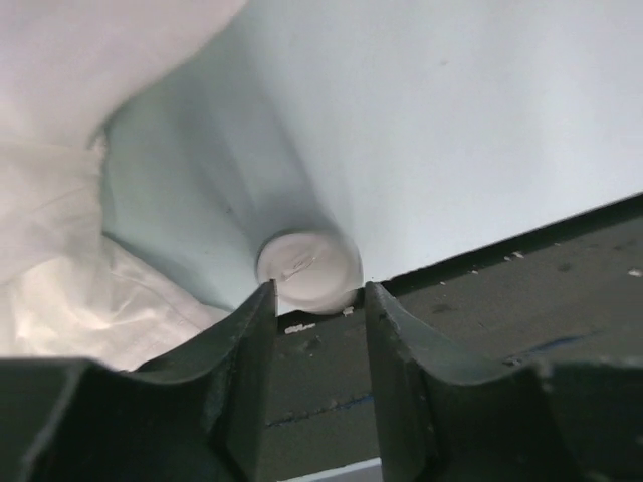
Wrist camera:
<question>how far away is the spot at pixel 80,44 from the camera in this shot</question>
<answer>106 mm</answer>
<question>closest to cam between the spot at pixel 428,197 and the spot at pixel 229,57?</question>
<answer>The spot at pixel 229,57</answer>
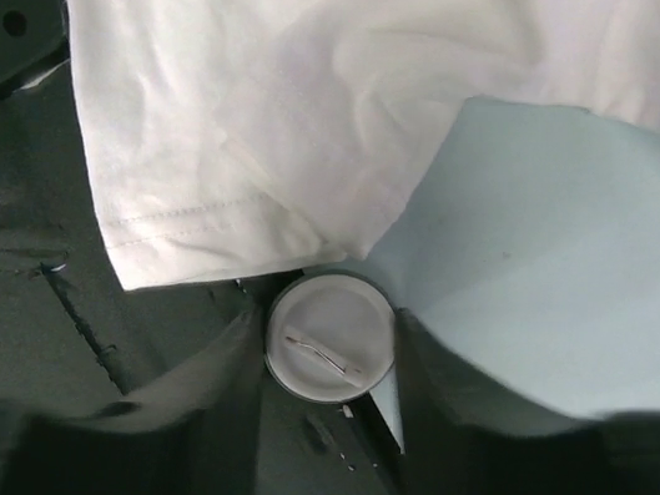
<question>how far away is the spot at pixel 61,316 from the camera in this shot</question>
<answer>150 mm</answer>
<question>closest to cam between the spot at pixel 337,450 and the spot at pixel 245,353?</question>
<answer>The spot at pixel 245,353</answer>
